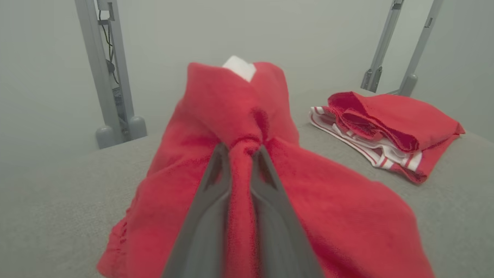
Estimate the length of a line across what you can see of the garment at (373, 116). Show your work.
Actual span ≈ 15.9 cm
Opposite edges: (337, 93), (438, 159)
Span in pixels = sqrt((438 - 337)^2 + (159 - 93)^2) = 121 px
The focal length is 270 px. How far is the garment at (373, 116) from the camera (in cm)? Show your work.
Depth = focal length * actual span / span in pixels = 270 * 15.9 / 121 = 35.5 cm
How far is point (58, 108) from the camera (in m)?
0.535
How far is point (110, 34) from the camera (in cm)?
53.3
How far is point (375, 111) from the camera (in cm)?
36.5
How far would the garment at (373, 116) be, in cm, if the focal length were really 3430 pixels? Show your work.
Depth = focal length * actual span / span in pixels = 3430 * 15.9 / 121 = 450.7 cm
